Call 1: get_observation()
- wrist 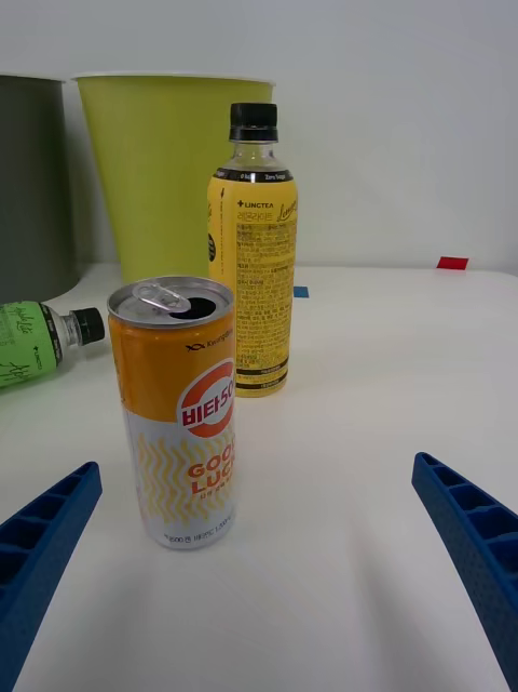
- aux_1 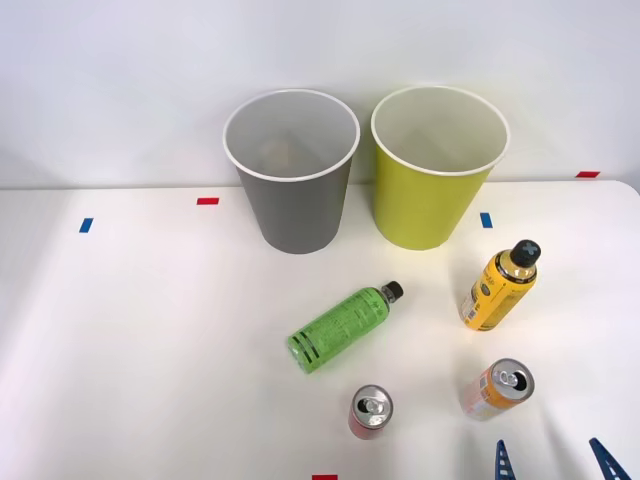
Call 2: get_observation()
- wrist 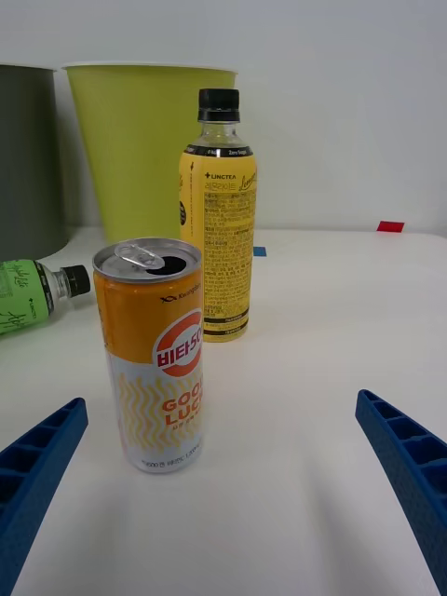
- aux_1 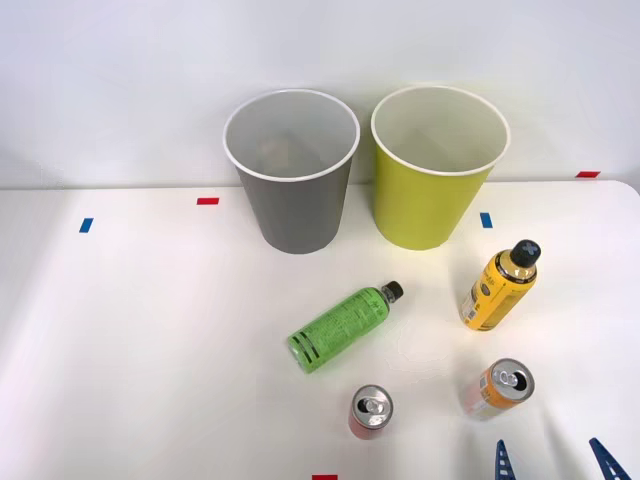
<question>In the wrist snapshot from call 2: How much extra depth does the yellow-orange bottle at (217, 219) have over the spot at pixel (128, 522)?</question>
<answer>3.3 inches</answer>
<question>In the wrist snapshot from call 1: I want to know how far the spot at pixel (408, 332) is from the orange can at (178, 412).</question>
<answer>13.4 inches</answer>
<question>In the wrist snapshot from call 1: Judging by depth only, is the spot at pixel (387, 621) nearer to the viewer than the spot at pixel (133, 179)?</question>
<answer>yes</answer>
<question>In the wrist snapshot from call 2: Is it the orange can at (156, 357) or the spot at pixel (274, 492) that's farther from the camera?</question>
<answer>the spot at pixel (274, 492)</answer>
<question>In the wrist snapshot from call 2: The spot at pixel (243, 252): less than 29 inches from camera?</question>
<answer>yes</answer>
